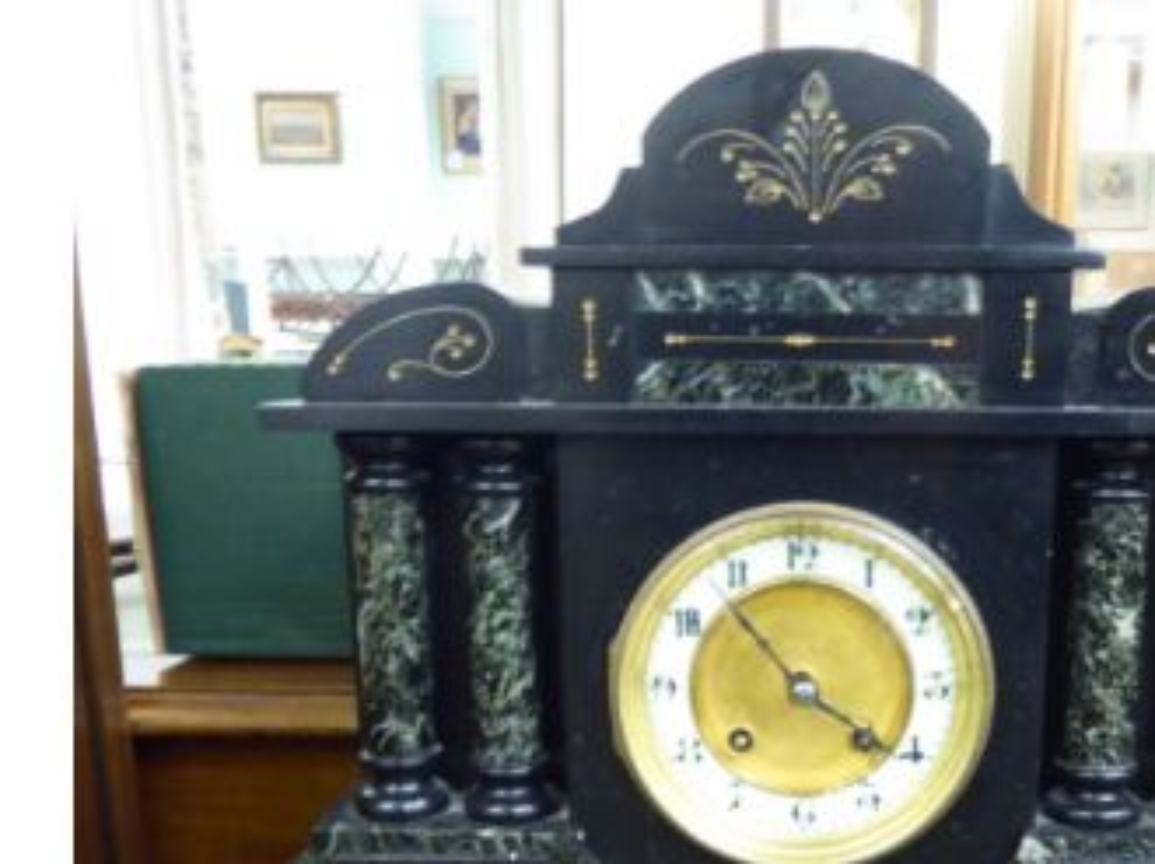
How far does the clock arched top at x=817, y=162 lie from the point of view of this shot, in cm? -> About 78.5 centimeters
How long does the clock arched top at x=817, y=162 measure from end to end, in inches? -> About 6.8 inches
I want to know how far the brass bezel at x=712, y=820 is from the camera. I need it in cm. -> About 82.8 centimeters
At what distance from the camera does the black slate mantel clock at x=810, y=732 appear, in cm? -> About 82.6 centimeters
